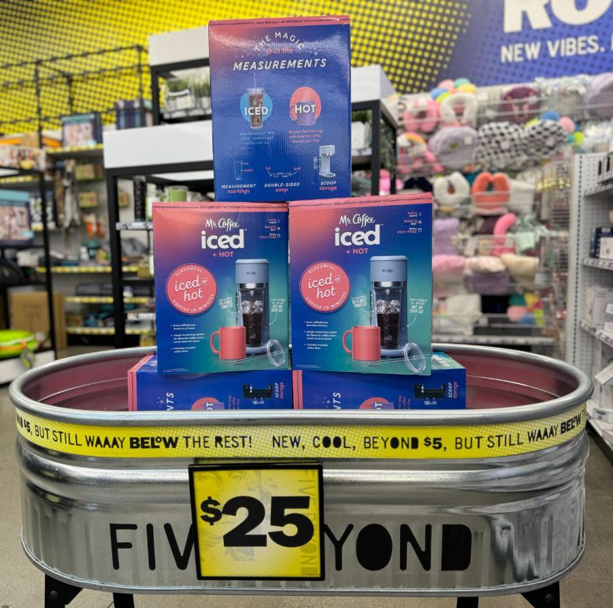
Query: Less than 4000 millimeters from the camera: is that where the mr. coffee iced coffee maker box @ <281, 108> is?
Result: Yes
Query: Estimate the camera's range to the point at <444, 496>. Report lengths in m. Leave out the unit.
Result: 1.38
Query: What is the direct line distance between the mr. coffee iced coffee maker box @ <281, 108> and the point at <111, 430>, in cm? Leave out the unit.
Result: 65
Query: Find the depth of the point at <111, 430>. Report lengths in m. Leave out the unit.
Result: 1.40
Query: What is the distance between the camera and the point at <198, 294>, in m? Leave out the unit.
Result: 1.46
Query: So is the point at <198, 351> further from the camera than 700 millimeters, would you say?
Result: Yes
